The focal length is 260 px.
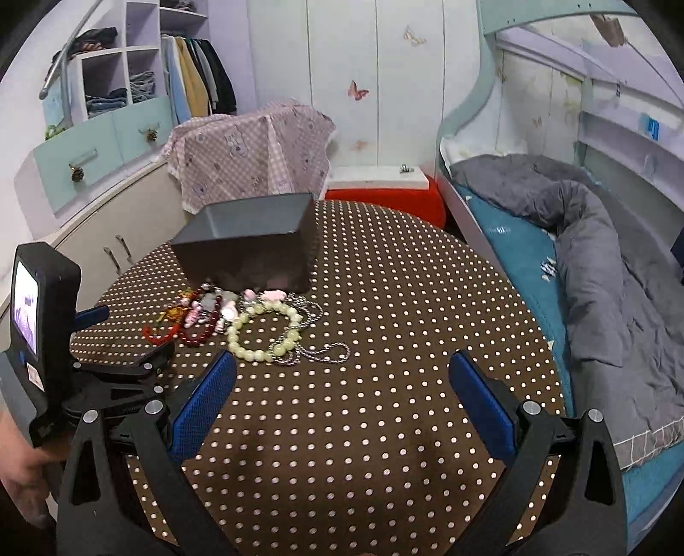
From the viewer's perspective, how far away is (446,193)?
138.0cm

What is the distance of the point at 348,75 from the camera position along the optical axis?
121.4cm

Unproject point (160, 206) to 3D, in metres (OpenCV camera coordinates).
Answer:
(-0.713, -0.288, 0.844)

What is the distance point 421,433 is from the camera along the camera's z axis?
0.15 meters

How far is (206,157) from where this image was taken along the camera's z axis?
0.89m

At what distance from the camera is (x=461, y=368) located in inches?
3.85

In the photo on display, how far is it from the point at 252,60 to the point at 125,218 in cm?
123.5

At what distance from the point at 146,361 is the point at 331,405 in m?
0.15

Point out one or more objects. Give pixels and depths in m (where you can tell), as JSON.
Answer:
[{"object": "silver chain", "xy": [318, 352]}, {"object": "round table", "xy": [384, 300], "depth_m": 0.249}]

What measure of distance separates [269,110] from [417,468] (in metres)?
1.37

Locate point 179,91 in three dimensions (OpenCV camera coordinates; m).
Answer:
(-0.752, -0.873, 0.822)

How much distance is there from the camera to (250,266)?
245mm

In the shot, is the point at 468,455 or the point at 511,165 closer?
the point at 468,455

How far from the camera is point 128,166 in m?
0.71

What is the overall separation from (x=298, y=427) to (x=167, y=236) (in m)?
1.04

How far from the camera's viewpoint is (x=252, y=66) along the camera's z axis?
44.64 inches

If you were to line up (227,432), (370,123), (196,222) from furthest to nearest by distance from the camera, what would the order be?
(370,123)
(196,222)
(227,432)
